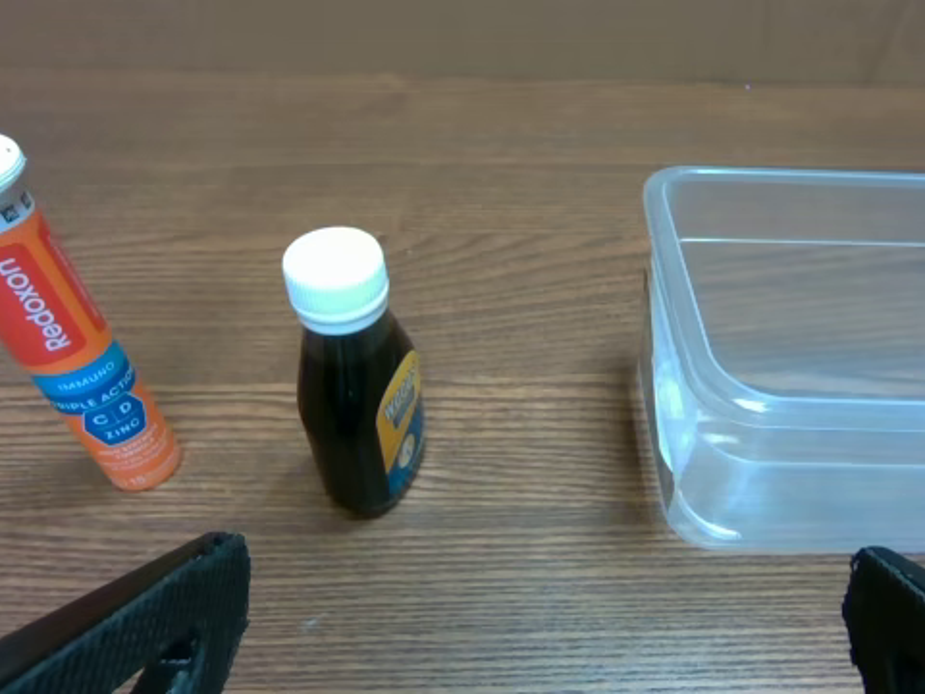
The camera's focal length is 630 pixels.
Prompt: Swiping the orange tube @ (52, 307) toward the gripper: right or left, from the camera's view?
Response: right

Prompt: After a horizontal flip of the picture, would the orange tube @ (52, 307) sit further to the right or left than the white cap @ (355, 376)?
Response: right

